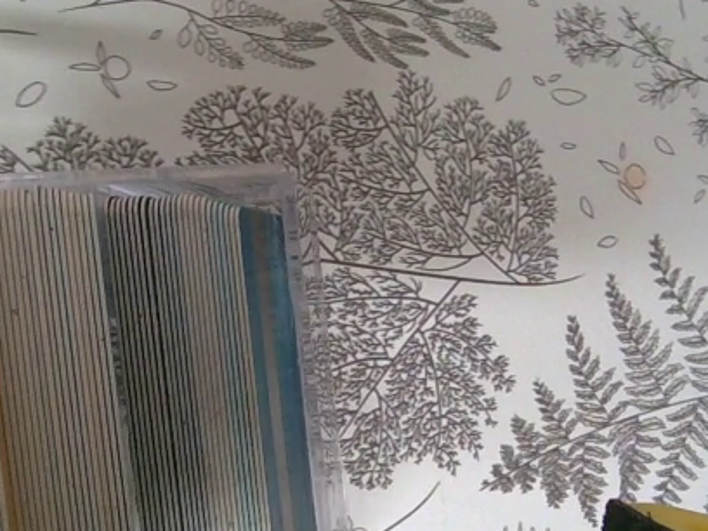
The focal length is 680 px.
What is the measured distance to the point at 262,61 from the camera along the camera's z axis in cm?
16.7

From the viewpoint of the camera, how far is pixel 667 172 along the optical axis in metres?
0.21

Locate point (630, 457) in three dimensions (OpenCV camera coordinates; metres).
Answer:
(0.082, 0.057, 0.205)

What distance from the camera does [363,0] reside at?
0.580ft

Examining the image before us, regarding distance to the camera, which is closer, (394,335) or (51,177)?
(51,177)

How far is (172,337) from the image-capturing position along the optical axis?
0.09 meters

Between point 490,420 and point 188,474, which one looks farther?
point 490,420

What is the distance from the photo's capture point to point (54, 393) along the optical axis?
8.2cm

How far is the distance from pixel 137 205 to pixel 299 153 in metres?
0.09

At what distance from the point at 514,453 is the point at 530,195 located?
72 millimetres

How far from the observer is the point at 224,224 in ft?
0.30

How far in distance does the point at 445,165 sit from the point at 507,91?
0.095ft

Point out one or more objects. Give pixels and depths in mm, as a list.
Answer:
- credit cards (143,439): 86 mm

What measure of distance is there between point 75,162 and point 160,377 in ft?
0.27

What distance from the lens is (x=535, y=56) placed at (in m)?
0.20

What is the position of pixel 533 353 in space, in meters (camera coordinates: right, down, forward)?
(0.050, 0.025, 0.193)

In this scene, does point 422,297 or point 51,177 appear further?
point 422,297

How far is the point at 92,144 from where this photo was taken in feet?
0.50
